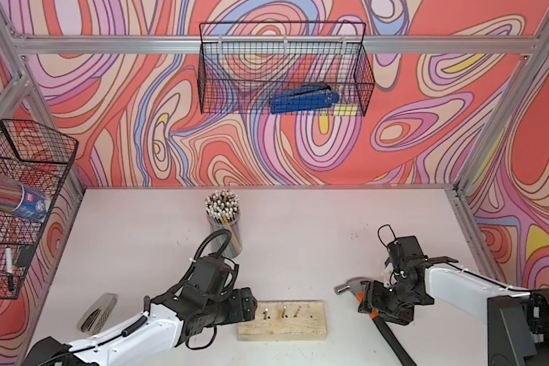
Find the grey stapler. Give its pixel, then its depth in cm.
(94, 317), 93.4 cm
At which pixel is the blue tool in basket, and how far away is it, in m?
(292, 99), 0.834 m
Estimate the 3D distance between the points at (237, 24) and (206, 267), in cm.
57.1
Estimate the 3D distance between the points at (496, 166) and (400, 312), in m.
0.552
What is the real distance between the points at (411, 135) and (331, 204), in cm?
30.0
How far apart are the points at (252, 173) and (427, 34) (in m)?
0.584
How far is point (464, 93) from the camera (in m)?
1.033
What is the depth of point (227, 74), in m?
0.998
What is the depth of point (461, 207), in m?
1.226
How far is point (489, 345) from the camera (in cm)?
52.6
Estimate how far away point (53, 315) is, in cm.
95.4
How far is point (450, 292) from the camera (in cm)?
63.7
